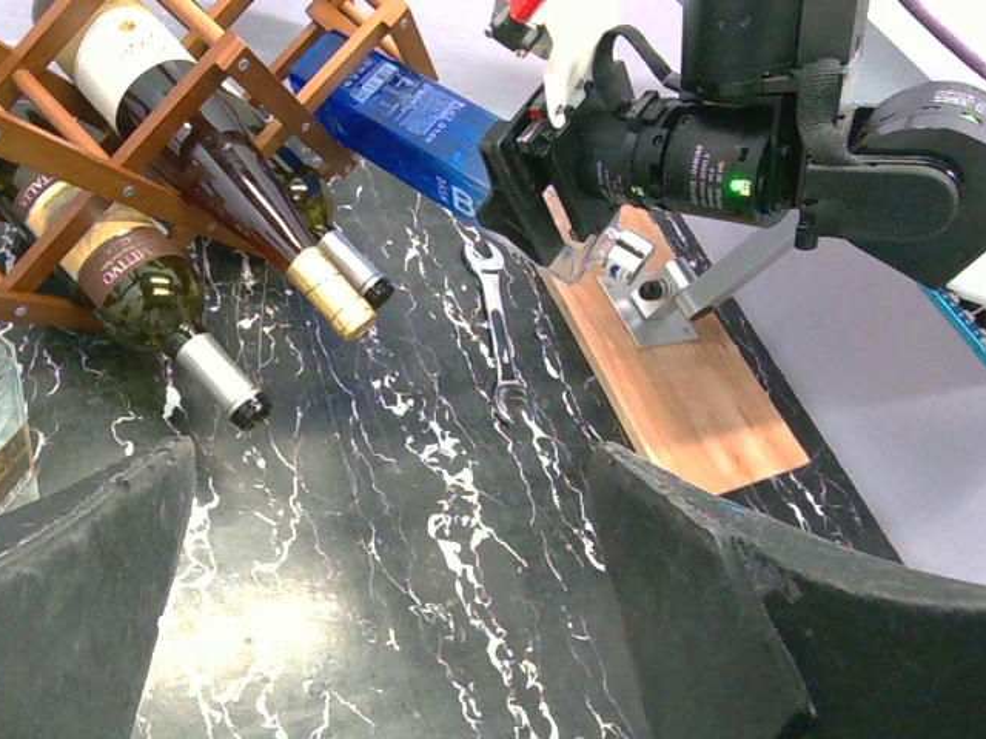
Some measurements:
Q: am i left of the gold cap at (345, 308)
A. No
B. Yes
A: A.
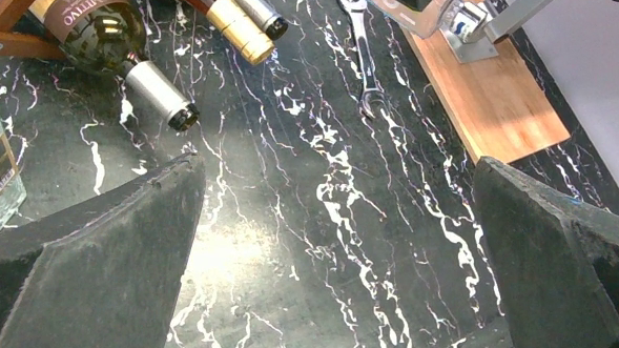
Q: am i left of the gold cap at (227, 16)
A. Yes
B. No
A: B.
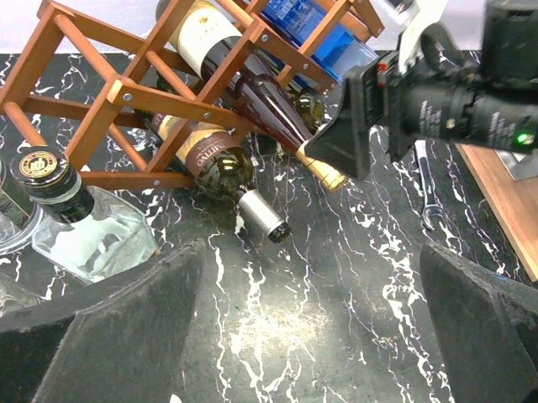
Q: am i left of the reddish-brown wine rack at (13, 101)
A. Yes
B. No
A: B.
